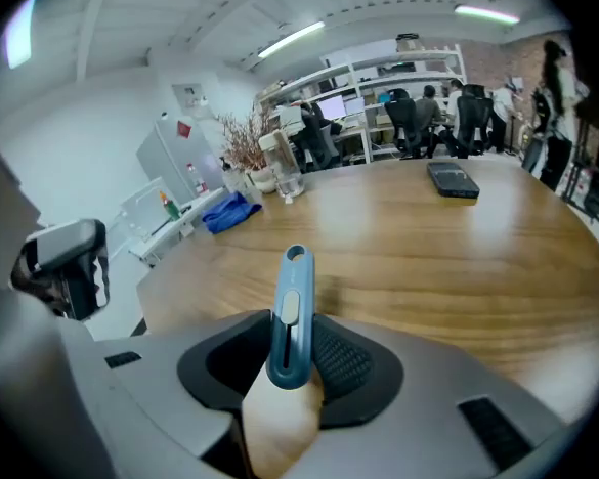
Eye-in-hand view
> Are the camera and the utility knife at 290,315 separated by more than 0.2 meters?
No.
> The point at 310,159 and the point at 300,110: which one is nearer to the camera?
The point at 300,110.
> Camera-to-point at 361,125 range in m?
1.85 meters.
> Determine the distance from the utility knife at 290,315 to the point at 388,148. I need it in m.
3.30 meters.
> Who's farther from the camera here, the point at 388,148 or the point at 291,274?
The point at 388,148.
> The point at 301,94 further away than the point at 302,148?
Yes.
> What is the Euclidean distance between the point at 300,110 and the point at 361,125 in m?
1.10 meters.
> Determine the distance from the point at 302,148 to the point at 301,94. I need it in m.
1.98 meters.
